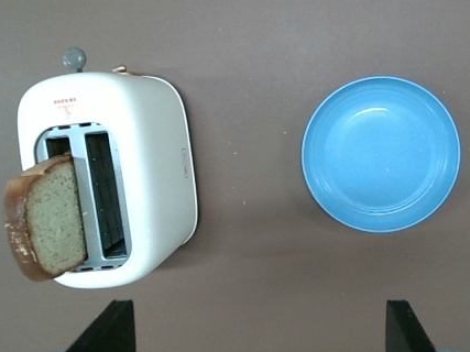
Prompt: Before grasping the round blue plate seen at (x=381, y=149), what lateral and vertical alignment move is needed? No need to be exact. Reply in plain English.
Response: For a straight-on approach to the round blue plate, shift the end effector 13 cm right and 3 cm up.

Prompt: Must the jaws be moved left so they line up with the top bread slice seen at (x=41, y=200)?
Response: yep

